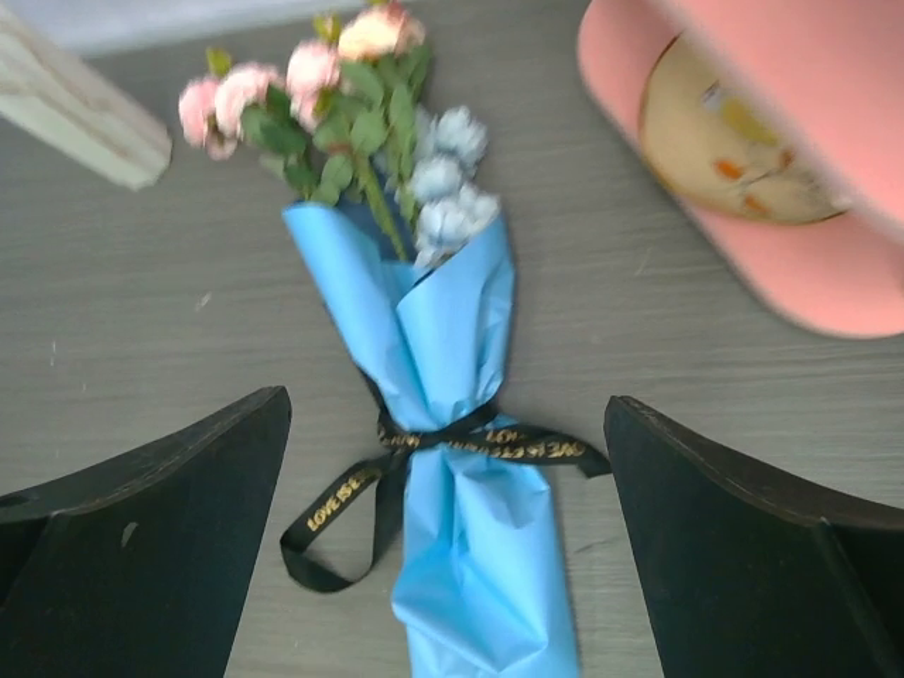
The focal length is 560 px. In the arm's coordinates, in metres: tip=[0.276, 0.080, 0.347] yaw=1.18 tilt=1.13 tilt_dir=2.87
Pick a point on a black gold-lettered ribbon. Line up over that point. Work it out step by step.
Black gold-lettered ribbon: at (519, 444)
Spot straight below the gripper: (539, 450)
Offset right in the image: about -0.015 m
Offset up in the image: about 0.004 m
Image right, in the arm's axes = (cos(yaw), sin(yaw)) = (cos(1.18), sin(1.18)) = (0.381, 0.925)
Image up, in the arm's axes = (-sin(yaw), cos(yaw)) = (-0.925, 0.381)
Move = offset right * image right + offset up * image up = -0.015 * (0.381, 0.925) + 0.004 * (-0.925, 0.381) = (-0.009, -0.012) m
Target = tip + move = (0.276, 0.080) + (-0.009, -0.012) = (0.267, 0.068) m
Distance to move = sqrt((-0.009)^2 + (-0.012)^2) = 0.015 m
Lined up already (within 0.02 m)? 0.015 < 0.02, so yes
